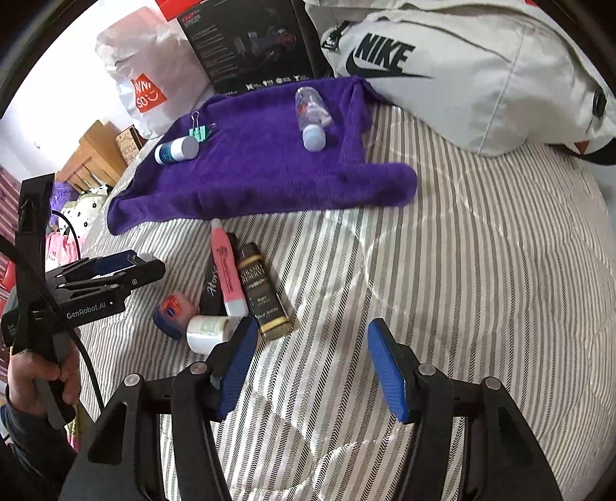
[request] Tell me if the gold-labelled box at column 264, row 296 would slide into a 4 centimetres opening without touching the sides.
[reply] yes
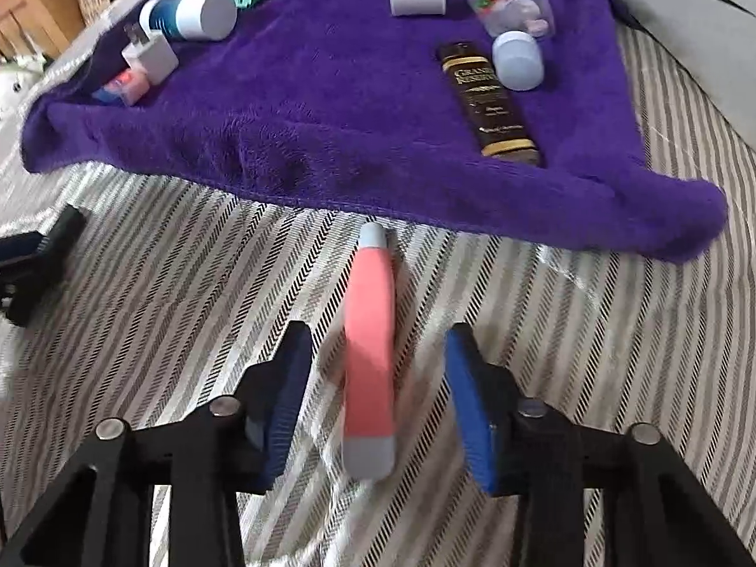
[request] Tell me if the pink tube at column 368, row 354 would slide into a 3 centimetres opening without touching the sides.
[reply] yes
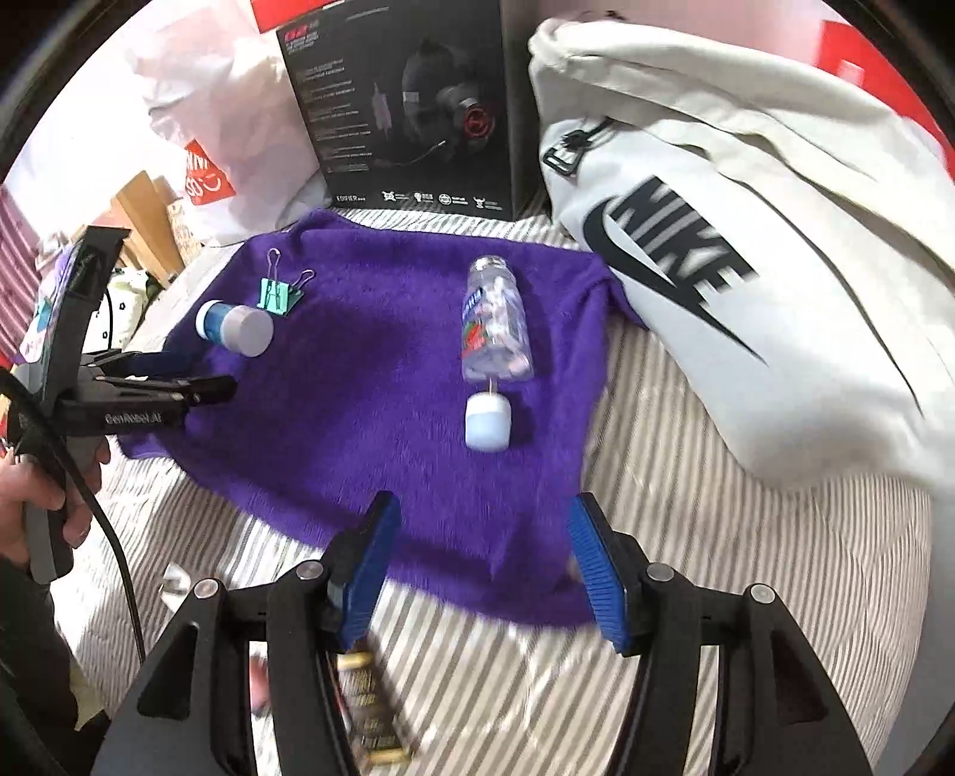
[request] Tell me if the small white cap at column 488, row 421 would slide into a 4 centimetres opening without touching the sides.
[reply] yes
